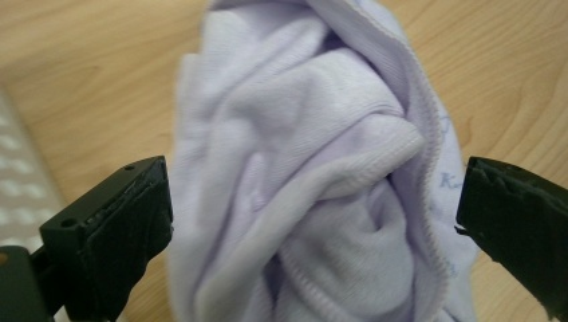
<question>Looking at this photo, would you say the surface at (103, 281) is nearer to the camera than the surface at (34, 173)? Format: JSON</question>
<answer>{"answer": true}</answer>
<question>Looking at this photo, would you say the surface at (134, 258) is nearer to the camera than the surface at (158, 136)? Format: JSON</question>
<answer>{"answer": true}</answer>
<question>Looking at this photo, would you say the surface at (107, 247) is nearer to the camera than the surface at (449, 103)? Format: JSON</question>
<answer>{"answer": true}</answer>
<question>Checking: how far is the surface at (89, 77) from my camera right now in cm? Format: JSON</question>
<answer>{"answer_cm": 18.2}</answer>
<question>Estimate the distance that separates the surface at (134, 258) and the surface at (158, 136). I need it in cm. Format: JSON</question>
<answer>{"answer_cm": 12.4}</answer>
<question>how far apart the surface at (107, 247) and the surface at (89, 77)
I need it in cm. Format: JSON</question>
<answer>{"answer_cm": 16.4}</answer>
